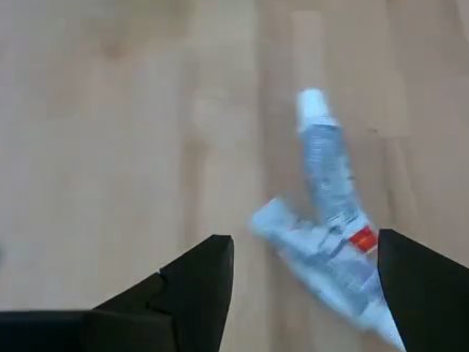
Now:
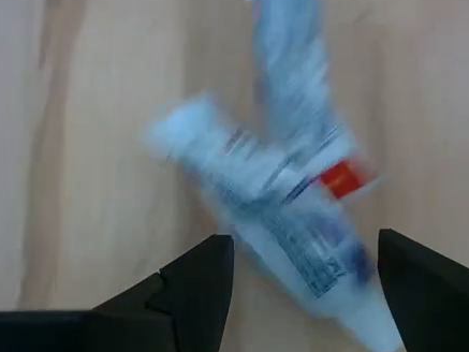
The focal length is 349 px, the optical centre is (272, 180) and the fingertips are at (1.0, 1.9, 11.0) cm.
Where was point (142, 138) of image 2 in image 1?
[243, 227]
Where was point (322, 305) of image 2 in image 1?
[360, 319]
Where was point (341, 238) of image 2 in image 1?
[367, 277]
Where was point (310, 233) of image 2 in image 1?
[349, 274]
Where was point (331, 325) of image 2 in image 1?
[372, 336]
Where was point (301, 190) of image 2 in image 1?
[340, 248]
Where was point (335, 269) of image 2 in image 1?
[365, 296]
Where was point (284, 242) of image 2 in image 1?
[334, 281]
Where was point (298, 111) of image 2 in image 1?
[334, 203]
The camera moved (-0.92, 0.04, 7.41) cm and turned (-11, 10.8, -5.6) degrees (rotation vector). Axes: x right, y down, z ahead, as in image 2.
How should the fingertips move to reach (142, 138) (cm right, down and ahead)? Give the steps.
Match in image 1: (243, 227)
Lens distortion: small
Corrected for the turn = (243, 227) rotated by (11, -10.8, 5.6) degrees = (174, 154)
Shift in x = 174 - 142 = 32 px
Pixels from centre = 174 - 272 = -98 px
Depth = (focal length * move right - pixels from centre * move ahead) / shift = (349 * (-0.92) - (-98) * 7.41) / 32 = (-321.08 - (-726.18)) / 32 = 405.1 / 32 = 12.7 cm
Right of the camera = (x - centre x) * depth / focal length = (142 - 272) * 12.7 / 349 = -4.7 cm
Down from the camera = (y - centre y) * depth / focal length = (138 - 180) * 12.7 / 349 = -1.5 cm
Offset = (right, down, depth) - fingertips = (-4.7, -1.5, 12.7) - (1.0, 1.9, 11.0) = (-5.7, -3.4, 1.7) cm
Is that point where the fingertips would close? no
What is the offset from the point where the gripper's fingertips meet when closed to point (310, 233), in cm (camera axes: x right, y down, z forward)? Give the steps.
Match in image 1: (349, 274)
Lens distortion: small
Corrected for the turn = (349, 274) rotated by (11, -10.8, 5.6) degrees = (275, 207)
Shift in x = 275 - 310 = -35 px
Pixels from centre = 275 - 272 = 3 px
Depth = (focal length * move right - pixels from centre * move ahead) / shift = (349 * (-0.92) - 3 * 7.41) / (-35) = (-321.08 - 22.23) / (-35) = -343.31 / (-35) = 9.8 cm
Right of the camera = (x - centre x) * depth / focal length = (310 - 272) * 9.8 / 349 = 1.1 cm
Down from the camera = (y - centre y) * depth / focal length = (233 - 180) * 9.8 / 349 = 1.5 cm
Offset = (right, down, depth) - fingertips = (1.1, 1.5, 9.8) - (1.0, 1.9, 11.0) = (0.1, -0.4, -1.2) cm
Is that point where the fingertips would close? yes
